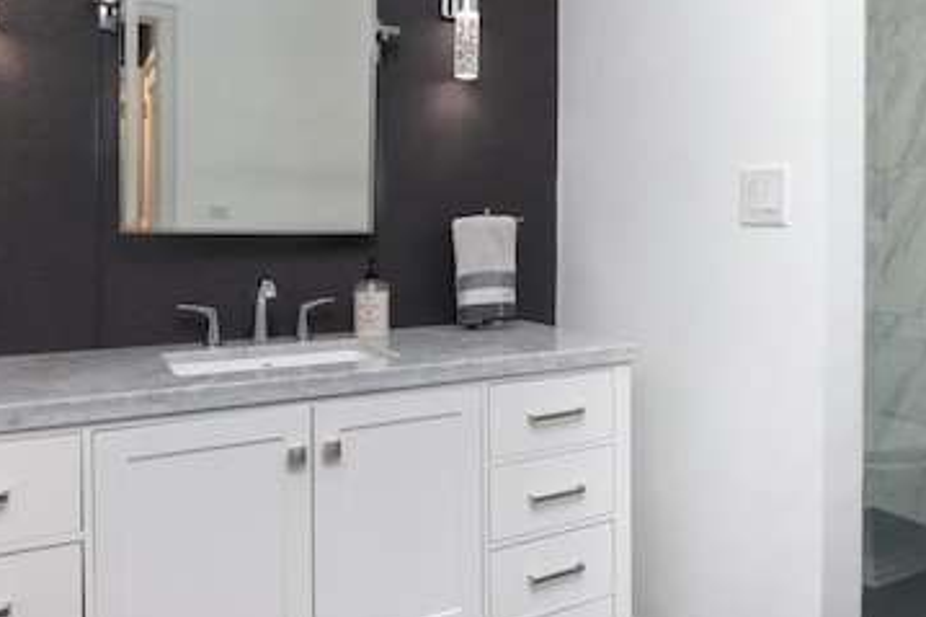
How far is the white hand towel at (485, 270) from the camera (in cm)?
207.4
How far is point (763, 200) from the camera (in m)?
1.670
